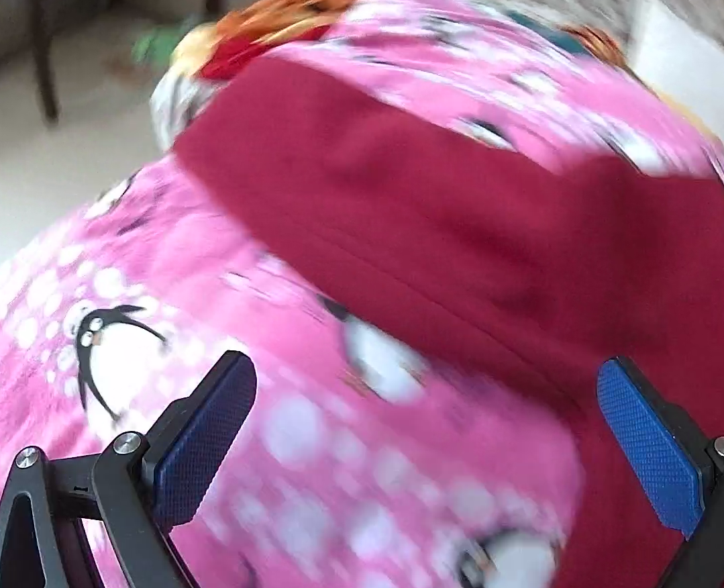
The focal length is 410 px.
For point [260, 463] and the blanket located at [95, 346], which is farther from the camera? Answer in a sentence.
The blanket located at [95, 346] sits farther back.
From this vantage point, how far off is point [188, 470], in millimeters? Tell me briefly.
Approximately 77 millimeters.
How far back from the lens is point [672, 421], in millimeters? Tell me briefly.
About 68 millimeters.
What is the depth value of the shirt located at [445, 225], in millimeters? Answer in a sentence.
It's 177 millimeters away.
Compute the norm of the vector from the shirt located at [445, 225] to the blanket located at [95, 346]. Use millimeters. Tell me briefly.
Best guess: 160 millimeters.
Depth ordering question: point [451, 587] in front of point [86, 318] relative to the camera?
yes
